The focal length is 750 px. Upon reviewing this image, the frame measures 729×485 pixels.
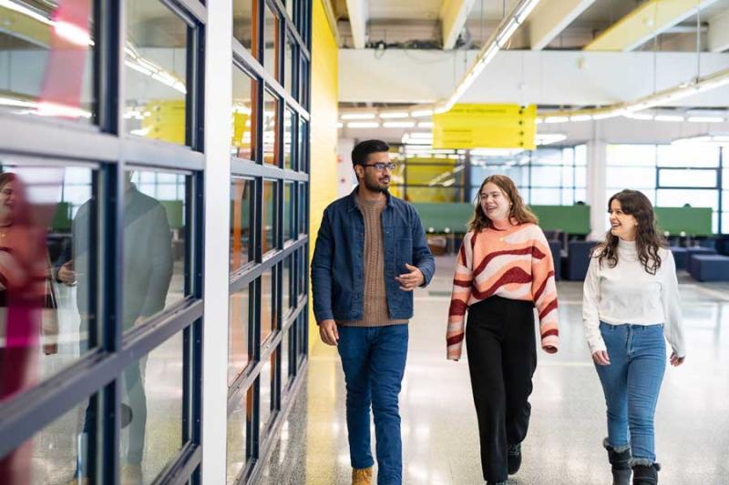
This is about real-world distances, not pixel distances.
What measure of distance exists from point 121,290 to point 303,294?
5.17 metres

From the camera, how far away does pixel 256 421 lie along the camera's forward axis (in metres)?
4.12

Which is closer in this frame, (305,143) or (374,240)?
(374,240)

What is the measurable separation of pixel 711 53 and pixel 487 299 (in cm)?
1040

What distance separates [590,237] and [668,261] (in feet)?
55.5

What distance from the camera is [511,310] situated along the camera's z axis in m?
3.69

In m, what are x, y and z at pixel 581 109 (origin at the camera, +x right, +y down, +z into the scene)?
(4.37, -2.67, 15.12)

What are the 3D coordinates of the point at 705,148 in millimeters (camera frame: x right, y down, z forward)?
(10386, -2856, 22891)

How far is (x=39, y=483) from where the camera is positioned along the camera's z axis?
388 centimetres

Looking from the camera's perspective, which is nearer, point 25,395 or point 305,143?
point 25,395

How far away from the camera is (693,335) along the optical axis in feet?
29.5

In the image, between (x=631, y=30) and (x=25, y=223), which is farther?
(x=631, y=30)

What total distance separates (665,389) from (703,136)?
13162mm

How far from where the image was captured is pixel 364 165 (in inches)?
144

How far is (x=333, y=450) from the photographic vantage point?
15.1 feet

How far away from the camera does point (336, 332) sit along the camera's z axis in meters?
3.58

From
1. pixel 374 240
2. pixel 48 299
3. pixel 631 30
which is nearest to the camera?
pixel 374 240

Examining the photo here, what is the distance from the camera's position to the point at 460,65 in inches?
479

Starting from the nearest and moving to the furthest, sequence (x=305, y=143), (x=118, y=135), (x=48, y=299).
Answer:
(x=118, y=135), (x=48, y=299), (x=305, y=143)

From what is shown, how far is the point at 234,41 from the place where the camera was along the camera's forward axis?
133 inches

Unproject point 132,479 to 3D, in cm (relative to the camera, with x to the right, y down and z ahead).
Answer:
(-118, 121, 383)

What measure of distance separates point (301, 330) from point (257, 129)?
11.0 ft

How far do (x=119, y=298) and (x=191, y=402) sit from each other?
39.9 inches
